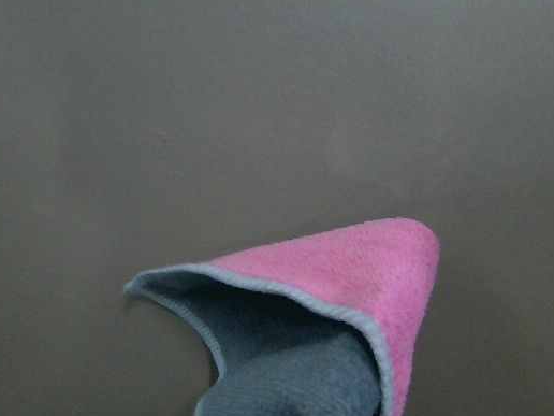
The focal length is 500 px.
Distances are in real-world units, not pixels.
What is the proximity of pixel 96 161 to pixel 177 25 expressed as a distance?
83mm

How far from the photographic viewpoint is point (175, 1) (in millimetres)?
254

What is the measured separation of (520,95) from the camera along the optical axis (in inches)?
10.03

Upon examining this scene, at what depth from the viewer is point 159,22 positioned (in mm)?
255

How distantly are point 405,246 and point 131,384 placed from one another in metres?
0.165

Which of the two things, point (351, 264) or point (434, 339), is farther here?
point (434, 339)

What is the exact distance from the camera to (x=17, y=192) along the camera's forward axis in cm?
26.5

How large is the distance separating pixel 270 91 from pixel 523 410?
0.220 m

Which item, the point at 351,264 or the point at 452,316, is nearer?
the point at 351,264

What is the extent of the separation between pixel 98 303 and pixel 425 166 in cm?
19.0

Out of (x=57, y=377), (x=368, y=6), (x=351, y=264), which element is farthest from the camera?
(x=57, y=377)

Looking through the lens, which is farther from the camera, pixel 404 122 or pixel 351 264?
pixel 404 122

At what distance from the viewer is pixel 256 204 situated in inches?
10.37

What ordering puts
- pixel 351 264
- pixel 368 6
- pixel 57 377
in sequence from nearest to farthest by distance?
pixel 351 264 < pixel 368 6 < pixel 57 377

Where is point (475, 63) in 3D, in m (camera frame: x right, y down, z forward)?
(0.102, -0.074, 0.254)

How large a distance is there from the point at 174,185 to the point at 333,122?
0.090 meters

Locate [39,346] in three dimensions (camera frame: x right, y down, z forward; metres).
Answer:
(-0.130, 0.075, 0.273)

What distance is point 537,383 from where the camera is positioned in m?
0.271

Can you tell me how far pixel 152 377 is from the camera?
10.77 inches

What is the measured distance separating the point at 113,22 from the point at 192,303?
15.3 centimetres

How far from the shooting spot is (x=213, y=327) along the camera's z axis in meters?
0.257

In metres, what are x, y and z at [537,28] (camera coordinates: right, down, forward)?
(0.134, -0.092, 0.251)

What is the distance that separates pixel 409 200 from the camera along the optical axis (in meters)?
0.262
